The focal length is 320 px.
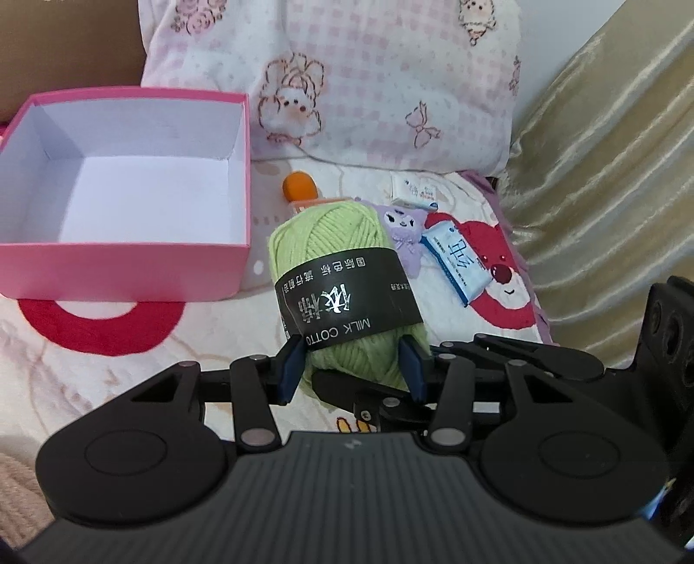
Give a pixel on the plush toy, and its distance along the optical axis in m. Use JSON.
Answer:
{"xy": [404, 234], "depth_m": 0.412}

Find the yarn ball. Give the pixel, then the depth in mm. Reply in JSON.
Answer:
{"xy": [343, 278], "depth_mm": 148}

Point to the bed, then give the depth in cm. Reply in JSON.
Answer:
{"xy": [109, 360], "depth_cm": 23.0}

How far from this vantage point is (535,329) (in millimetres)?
475

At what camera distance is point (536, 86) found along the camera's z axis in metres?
0.701

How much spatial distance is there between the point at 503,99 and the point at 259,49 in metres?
0.437

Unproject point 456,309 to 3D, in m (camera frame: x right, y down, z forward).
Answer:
(0.146, 0.057, 0.428)

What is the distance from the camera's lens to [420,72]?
0.425m

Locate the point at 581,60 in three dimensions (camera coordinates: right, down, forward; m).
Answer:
(0.645, -0.576, 0.585)

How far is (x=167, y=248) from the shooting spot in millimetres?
208

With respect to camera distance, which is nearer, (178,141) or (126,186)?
(126,186)

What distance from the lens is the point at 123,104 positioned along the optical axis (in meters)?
0.264

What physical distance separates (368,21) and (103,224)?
42.8 centimetres

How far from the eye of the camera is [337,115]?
41.9cm

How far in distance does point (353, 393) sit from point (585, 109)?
93.2 centimetres

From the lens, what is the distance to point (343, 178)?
46.2cm

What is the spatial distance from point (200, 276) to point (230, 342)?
7.8 cm

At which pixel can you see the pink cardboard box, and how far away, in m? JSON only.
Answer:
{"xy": [130, 269], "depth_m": 0.218}

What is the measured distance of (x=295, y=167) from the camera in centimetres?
43.5

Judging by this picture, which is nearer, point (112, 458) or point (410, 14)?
point (112, 458)
